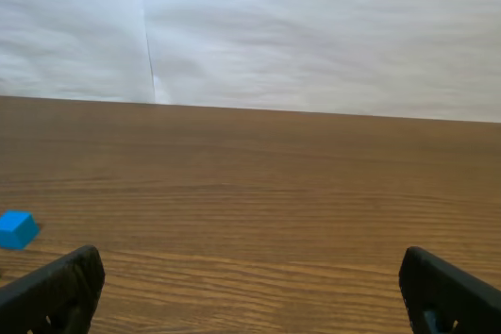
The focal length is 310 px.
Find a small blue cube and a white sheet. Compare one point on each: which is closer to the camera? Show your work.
Small blue cube: pixel (13, 229), depth ≈ 30.3 cm
White sheet: pixel (54, 46), depth ≈ 59.4 cm
Compare the depths: 30.3 < 59.4
Answer: small blue cube
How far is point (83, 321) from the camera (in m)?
0.091
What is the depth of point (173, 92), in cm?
63.2
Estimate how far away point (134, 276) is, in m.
0.288
